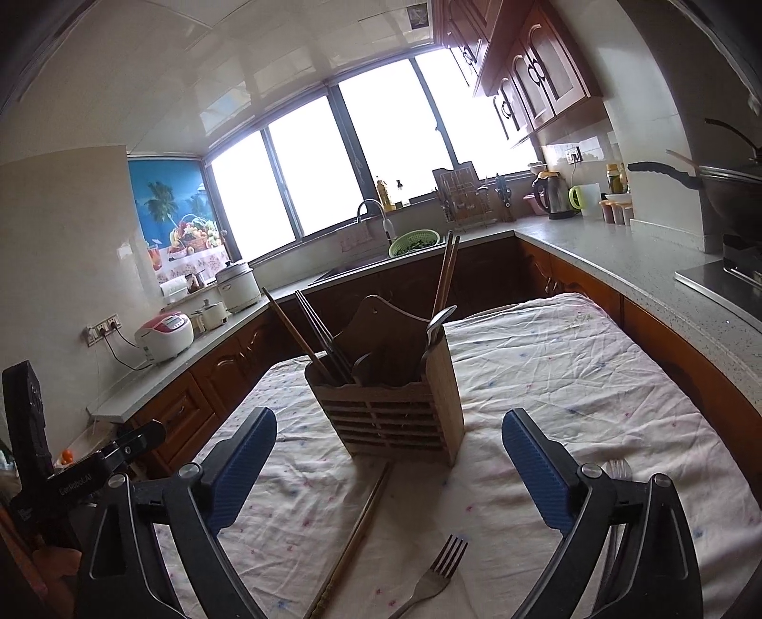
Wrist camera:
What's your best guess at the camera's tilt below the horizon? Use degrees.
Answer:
16 degrees
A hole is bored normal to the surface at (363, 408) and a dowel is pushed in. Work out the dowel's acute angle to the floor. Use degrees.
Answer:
1 degree
